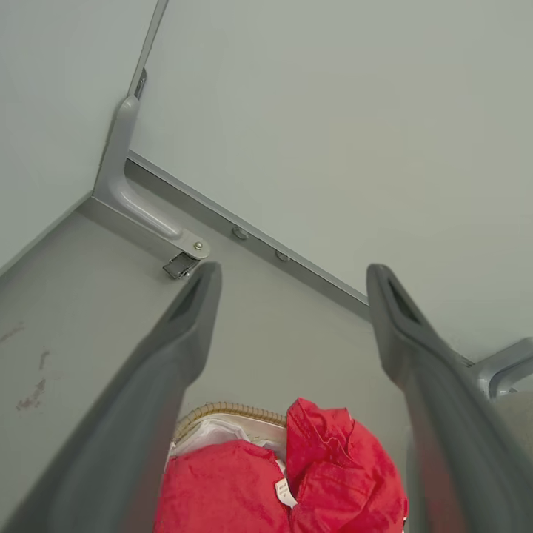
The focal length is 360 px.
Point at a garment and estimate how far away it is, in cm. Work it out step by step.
Position in the image: (343, 476)
Endpoints: (286, 465), (394, 465)
Apparent size = 394 − 286 = 108 px
Physical size ≈ 13.5 cm
Distance = focal length × physical size / apparent size = 360 × 13.5 / 108 = 45.0 cm
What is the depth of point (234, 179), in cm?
67.4
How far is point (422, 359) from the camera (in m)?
0.078
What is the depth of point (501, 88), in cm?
50.7
